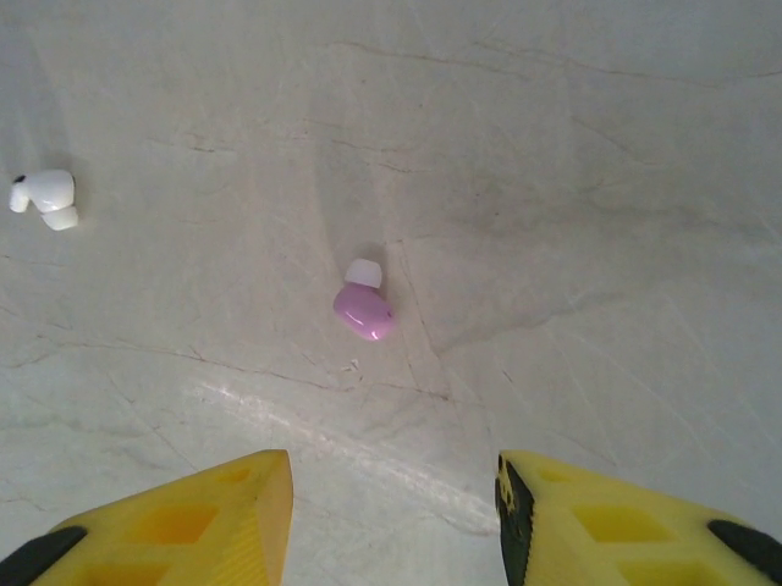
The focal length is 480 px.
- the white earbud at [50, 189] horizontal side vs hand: left
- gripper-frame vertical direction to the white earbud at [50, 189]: up
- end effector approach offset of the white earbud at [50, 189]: 108 mm
